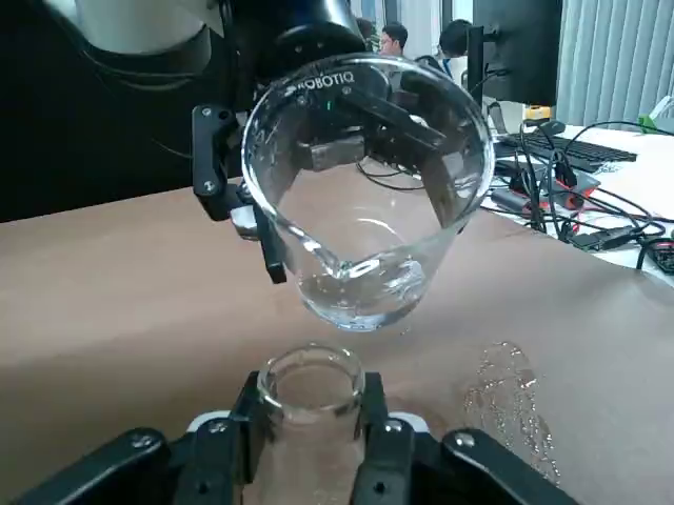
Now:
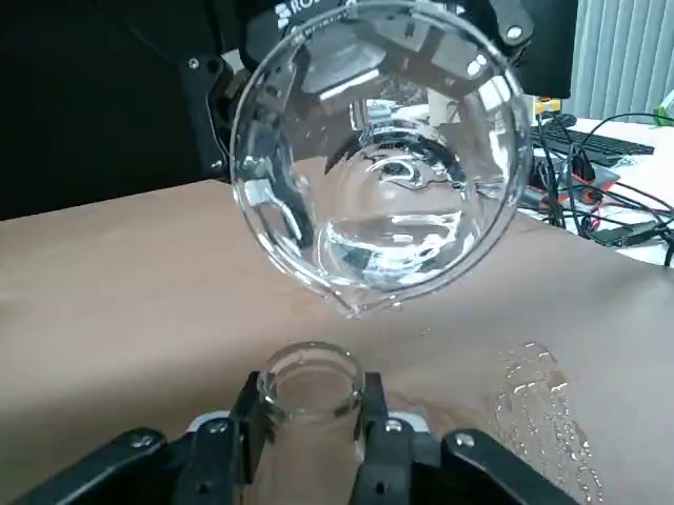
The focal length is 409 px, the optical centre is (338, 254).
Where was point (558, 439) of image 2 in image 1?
[523, 432]
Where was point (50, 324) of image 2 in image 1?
[41, 325]
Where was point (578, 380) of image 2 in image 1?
[546, 377]
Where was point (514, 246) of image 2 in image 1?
[495, 250]
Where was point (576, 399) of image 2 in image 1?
[543, 395]
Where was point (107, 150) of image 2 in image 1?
[102, 155]
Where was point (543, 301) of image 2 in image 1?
[519, 303]
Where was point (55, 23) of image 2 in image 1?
[51, 30]
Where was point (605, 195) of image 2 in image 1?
[586, 200]
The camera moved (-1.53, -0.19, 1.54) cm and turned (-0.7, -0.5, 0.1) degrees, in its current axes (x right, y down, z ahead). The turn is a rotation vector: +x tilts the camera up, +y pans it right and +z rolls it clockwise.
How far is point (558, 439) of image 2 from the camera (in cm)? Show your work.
Match in image 1: (523, 432)
Lens distortion: small
Corrected for the turn = (523, 432) rotated by (0.7, 0.5, -0.1) degrees = (527, 426)
Disparity in x = 527 − 558 = -31 px
Pixels from centre = 527 − 338 = 189 px
Depth = (focal length × move right − pixels from centre × move ahead) ÷ disparity = (409 × (-1.53) − 189 × 1.54) ÷ (-31) = (-625.77 − 291.06) ÷ (-31) = -916.83 ÷ (-31) = 29.6 cm
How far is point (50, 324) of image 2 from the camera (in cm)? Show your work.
Match in image 1: (41, 325)
Lens distortion: small
Corrected for the turn = (41, 325) rotated by (0.7, 0.5, -0.1) degrees = (47, 320)
Disparity in y = 320 − 324 = -4 px, too small to triangulate
Estimated depth ≈ 54.1 cm
